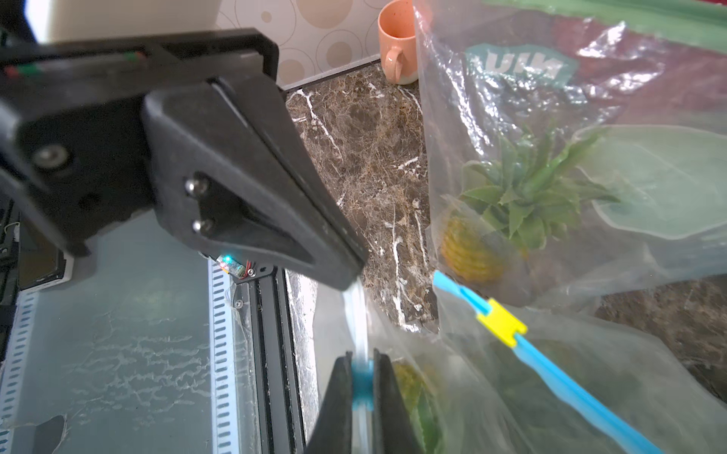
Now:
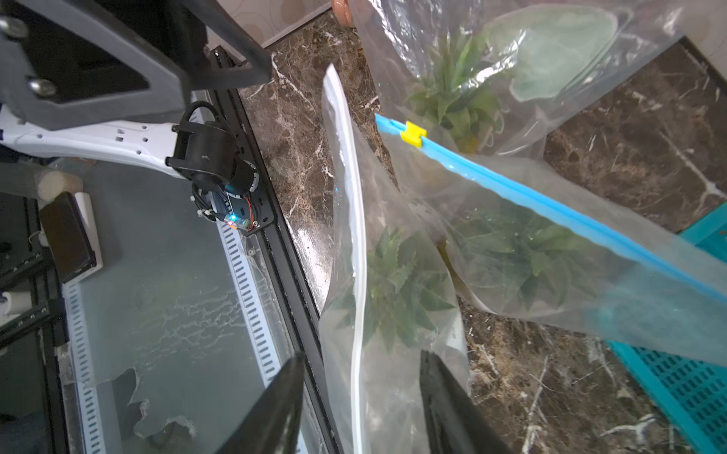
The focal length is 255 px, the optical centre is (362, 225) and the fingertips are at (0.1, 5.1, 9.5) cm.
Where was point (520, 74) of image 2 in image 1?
[617, 195]
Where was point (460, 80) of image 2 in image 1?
[541, 187]
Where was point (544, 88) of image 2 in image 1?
[656, 223]
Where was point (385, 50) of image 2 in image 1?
[455, 137]
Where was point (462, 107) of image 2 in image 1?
[535, 216]
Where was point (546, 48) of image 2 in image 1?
[663, 173]
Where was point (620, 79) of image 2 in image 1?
out of view
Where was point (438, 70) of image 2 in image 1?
[521, 174]
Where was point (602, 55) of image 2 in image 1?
out of view
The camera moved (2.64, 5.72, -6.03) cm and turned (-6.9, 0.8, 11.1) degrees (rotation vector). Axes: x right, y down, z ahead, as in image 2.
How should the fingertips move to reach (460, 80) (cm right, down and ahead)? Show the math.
Same point in image 1: (541, 187)
Lens distortion: small
Without the rotation = (541, 187) rotated by (6.9, -0.8, -11.1) degrees = (528, 121)
Shift in x = 528 − 460 = 68 px
Pixels from centre = 528 − 362 = 166 px
Depth = (focal length × move right − pixels from centre × move ahead) / shift = (255 × 2.64 − 166 × (-6.03)) / 68 = (673.2 − (-1000.98)) / 68 = 1674.18 / 68 = 24.6 cm
Right of the camera ≈ 9.5 cm
Down from the camera ≈ -13.1 cm
Offset = (right, down, depth) − fingertips = (9.5, -13.1, 24.6) − (0.1, 5.1, 9.5) = (9.4, -18.2, 15.1) cm
If I closed now, would that point be between the fingertips? no
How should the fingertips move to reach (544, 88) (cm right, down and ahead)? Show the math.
Same point in image 1: (656, 223)
Lens distortion: small
Without the rotation = (656, 223) rotated by (6.9, -0.8, -11.1) degrees = (645, 136)
Shift in x = 645 − 544 = 101 px
Pixels from centre = 645 − 362 = 283 px
Depth = (focal length × move right − pixels from centre × move ahead) / shift = (255 × 2.64 − 283 × (-6.03)) / 101 = (673.2 − (-1706.49)) / 101 = 2379.69 / 101 = 23.6 cm
Right of the camera ≈ 16.9 cm
Down from the camera ≈ -11.9 cm
Offset = (right, down, depth) − fingertips = (16.9, -11.9, 23.6) − (0.1, 5.1, 9.5) = (16.8, -17.0, 14.1) cm
If I closed now, would that point be between the fingertips? no
